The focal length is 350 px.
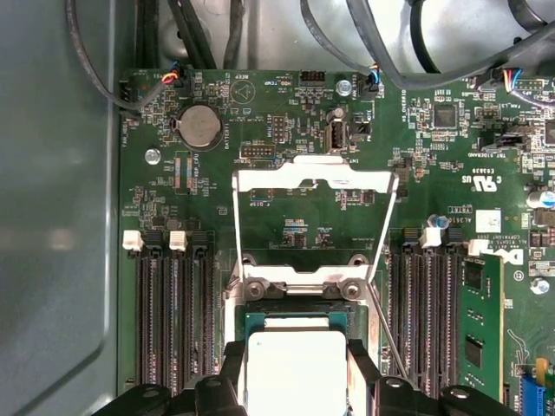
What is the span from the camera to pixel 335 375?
5.78 inches

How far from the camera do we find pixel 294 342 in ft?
0.475

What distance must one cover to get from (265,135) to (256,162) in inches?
0.56

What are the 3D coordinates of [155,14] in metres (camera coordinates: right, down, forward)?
(-0.065, -0.108, 0.186)

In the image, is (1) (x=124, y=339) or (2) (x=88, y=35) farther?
(1) (x=124, y=339)

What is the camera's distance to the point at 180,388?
16.5 centimetres

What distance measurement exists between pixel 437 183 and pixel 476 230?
0.031m

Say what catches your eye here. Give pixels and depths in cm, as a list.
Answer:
- green module [481, 320]: 15.0 cm
- raised metal load plate [311, 172]: 12.3 cm
- cpu [296, 364]: 14.5 cm

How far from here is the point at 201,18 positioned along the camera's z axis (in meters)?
0.189

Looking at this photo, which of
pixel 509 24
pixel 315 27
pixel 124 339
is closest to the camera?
pixel 315 27

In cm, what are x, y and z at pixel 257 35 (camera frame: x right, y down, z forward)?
(-1.0, -9.6, 18.7)

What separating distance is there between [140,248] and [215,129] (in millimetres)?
65

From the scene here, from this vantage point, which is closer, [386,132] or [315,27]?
[315,27]

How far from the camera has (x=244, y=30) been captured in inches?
7.34

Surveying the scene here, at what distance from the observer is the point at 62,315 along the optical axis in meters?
0.127

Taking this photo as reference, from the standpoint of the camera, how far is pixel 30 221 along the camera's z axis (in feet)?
0.360

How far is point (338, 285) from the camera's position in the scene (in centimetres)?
16.4

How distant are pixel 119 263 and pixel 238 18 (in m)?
0.143
